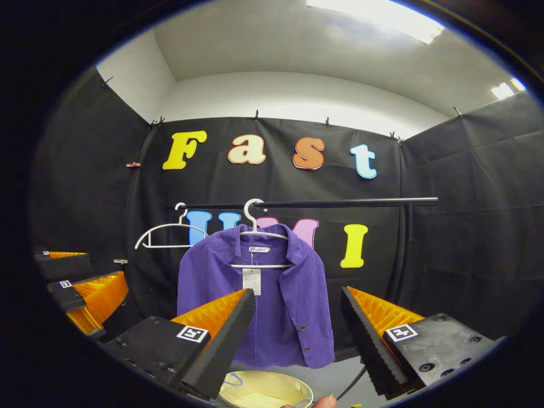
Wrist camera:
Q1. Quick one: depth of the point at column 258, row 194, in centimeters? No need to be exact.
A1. 100 cm

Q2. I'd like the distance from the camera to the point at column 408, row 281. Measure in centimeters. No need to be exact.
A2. 82 cm

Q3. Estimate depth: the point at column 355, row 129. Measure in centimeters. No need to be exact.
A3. 112 cm

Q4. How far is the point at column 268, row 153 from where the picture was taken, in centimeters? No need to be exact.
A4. 105 cm

